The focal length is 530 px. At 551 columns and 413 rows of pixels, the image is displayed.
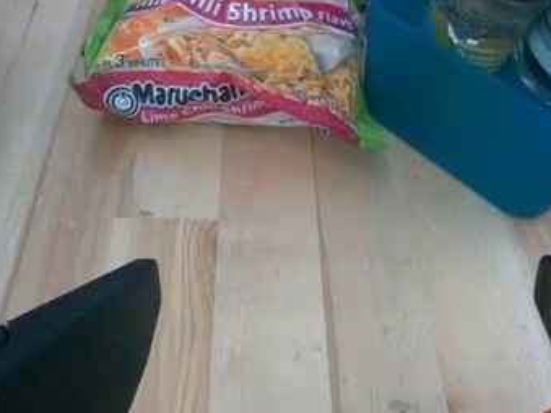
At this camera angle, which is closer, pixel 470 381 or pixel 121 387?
pixel 121 387

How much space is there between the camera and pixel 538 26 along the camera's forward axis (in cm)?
21.8

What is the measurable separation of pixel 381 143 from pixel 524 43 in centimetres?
7.8

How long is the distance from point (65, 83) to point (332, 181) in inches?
5.67

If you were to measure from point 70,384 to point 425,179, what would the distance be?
0.208m

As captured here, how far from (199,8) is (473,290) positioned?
0.180 metres

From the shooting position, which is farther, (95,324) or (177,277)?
(177,277)

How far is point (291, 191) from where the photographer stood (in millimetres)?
243

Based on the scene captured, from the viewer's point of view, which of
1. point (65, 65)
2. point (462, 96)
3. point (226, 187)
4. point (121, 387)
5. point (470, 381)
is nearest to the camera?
point (121, 387)

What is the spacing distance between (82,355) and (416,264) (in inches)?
6.81

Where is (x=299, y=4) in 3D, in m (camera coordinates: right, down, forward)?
(0.012, -0.100, 0.256)

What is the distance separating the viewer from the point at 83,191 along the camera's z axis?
0.235 meters

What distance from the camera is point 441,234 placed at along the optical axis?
0.236 meters

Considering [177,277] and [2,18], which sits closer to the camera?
[177,277]

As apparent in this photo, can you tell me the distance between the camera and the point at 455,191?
251 millimetres

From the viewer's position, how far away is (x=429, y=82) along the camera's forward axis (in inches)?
9.04

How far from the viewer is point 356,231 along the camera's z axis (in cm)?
23.4

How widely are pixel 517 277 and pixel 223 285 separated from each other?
12.8cm

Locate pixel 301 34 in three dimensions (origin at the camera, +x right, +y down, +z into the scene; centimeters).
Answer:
(1.3, -8.1, 24.6)

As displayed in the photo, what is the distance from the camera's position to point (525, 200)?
9.09 inches

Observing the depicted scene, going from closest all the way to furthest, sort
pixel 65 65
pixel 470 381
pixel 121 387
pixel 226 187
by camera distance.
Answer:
pixel 121 387 → pixel 470 381 → pixel 226 187 → pixel 65 65

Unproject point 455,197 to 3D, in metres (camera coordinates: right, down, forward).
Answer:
(0.087, -0.004, 0.249)

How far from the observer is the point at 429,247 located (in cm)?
23.1
